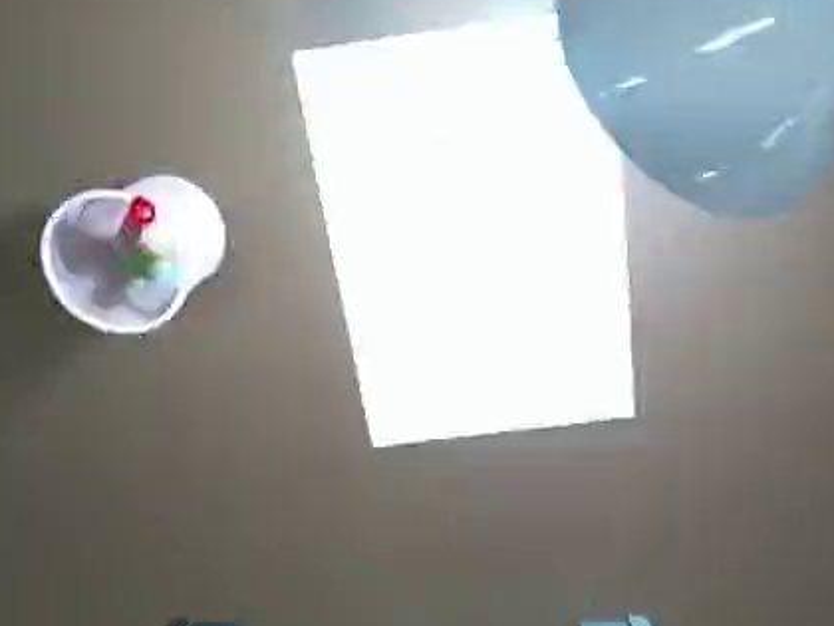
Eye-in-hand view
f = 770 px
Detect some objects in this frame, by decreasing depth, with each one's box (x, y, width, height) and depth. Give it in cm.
1. white paper sheet: [294, 16, 339, 429]; 54.4 cm
2. white cup: [40, 175, 186, 159]; 49.2 cm
3. red marker: [121, 197, 36, 43]; 42.8 cm

